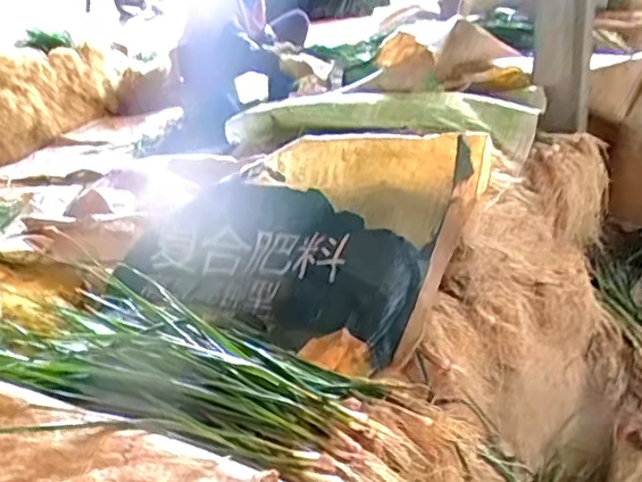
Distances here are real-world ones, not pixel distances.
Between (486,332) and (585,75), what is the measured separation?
1.613 ft

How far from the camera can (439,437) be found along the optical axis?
622 millimetres

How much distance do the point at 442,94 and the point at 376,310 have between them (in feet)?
1.660

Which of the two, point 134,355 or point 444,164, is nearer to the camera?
point 134,355

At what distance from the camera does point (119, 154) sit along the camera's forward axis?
2778 mm

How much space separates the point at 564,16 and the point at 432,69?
232 millimetres

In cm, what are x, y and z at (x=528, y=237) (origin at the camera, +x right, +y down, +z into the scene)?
(30.3, -0.6, 96.7)

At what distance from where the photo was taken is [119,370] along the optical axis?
0.635 meters

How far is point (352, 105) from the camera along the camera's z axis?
1121mm

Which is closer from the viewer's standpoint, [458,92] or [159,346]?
[159,346]

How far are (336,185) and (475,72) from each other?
1.551ft

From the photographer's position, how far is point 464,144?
0.860m

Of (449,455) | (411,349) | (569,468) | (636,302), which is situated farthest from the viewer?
(636,302)

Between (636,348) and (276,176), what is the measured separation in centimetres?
68.3

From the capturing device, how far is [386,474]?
23.26 inches

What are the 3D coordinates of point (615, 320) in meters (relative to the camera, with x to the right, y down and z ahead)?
(0.497, 0.133, 1.123)

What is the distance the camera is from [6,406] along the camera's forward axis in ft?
1.954

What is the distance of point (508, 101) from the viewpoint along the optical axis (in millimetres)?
1114

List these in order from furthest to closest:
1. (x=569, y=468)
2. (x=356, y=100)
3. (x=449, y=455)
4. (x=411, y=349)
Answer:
(x=356, y=100) → (x=569, y=468) → (x=411, y=349) → (x=449, y=455)

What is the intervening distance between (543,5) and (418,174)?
1.365ft

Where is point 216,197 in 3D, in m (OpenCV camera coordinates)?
(-0.152, -0.064, 0.955)

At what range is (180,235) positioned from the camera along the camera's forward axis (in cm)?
98.5

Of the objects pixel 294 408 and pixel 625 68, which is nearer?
pixel 294 408
